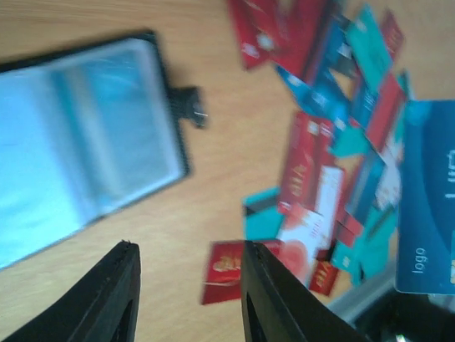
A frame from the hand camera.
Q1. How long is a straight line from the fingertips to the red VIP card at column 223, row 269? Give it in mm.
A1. around 194 mm

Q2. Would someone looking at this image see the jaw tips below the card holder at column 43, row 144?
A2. yes

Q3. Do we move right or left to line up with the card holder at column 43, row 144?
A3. left

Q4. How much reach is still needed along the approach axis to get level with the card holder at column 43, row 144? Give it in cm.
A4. around 8.4 cm

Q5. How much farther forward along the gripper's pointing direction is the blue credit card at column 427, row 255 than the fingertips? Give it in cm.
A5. around 3.8 cm

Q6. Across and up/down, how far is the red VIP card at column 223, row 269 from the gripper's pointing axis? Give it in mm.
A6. right 26 mm, down 142 mm

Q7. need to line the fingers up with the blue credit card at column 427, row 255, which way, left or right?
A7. right

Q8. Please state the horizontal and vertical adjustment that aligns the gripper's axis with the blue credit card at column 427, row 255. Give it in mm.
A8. right 105 mm, down 35 mm

